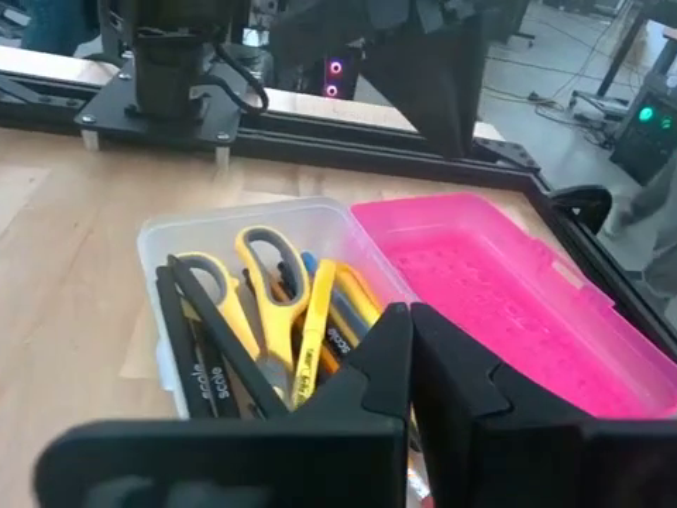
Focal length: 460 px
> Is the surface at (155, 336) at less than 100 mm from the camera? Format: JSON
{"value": false}
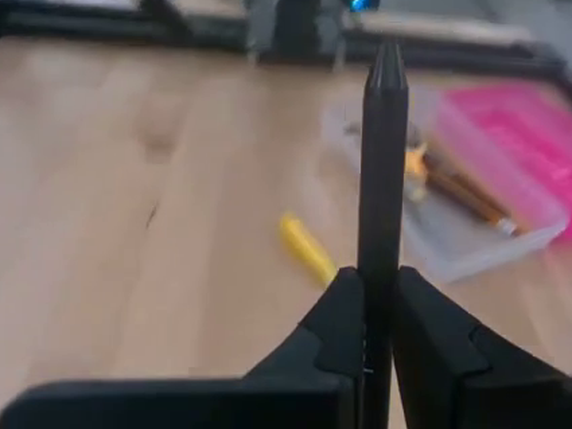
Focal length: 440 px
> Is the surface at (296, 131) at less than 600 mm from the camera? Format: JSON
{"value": true}
